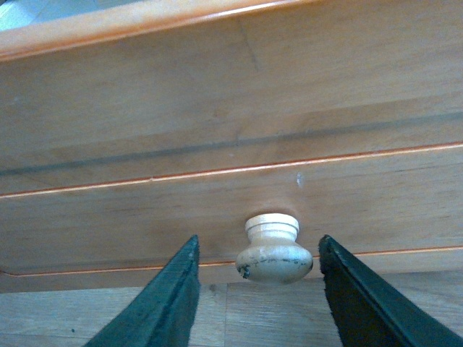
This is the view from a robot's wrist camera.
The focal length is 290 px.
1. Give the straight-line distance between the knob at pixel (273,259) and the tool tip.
1.1 centimetres.
